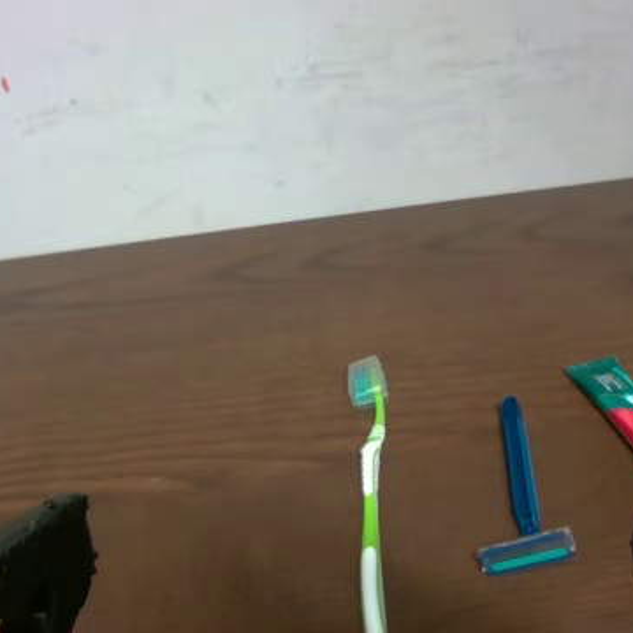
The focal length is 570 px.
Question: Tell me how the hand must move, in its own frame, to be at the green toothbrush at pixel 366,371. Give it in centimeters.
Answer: Shift 0.9 cm to the right, 12.4 cm down and 24.9 cm forward.

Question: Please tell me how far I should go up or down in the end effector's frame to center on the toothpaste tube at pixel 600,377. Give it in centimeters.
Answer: The up/down move of the end effector in its own frame that lines it up with the toothpaste tube at pixel 600,377 is 11.5 cm down.

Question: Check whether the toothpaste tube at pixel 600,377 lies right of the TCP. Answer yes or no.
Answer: yes

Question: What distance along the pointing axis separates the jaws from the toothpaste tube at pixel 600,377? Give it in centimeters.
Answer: About 22.9 cm, forward only.

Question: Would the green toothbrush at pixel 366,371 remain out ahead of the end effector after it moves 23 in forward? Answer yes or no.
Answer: no

